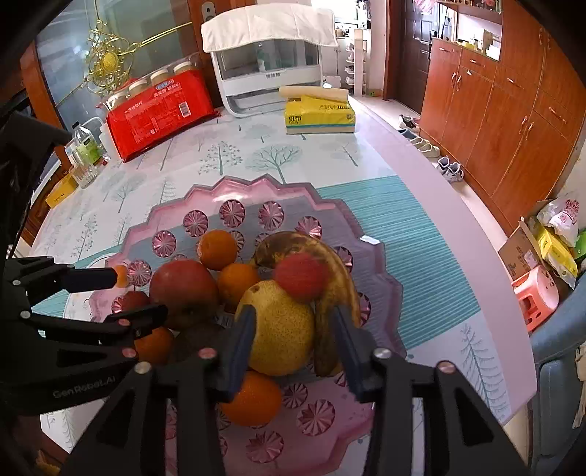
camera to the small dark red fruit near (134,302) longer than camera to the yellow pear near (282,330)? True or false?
True
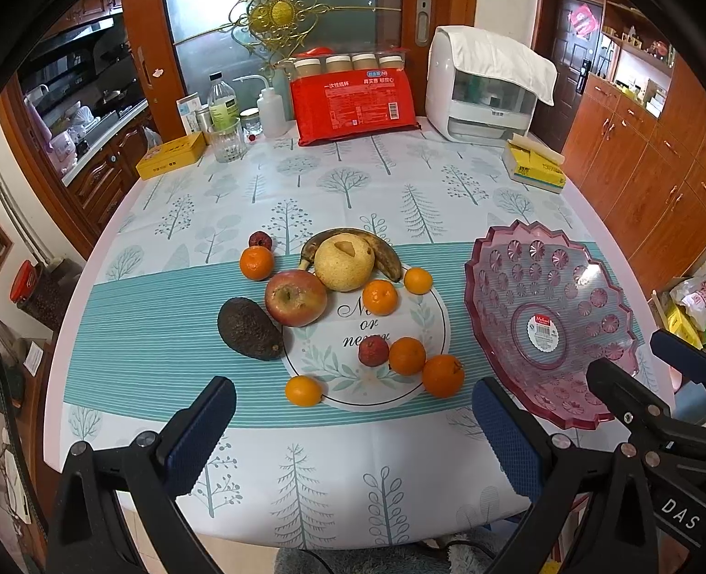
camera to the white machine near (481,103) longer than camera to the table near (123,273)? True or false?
True
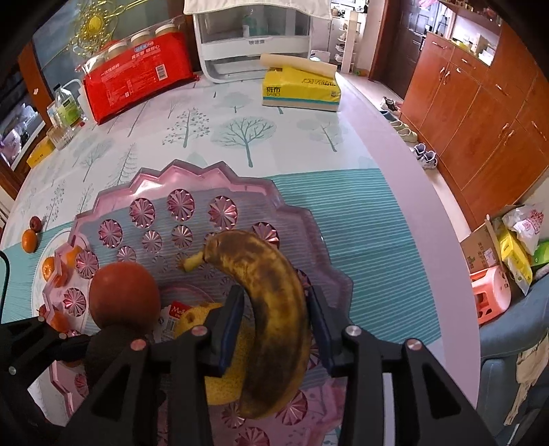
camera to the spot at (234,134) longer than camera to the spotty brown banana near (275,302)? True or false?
True
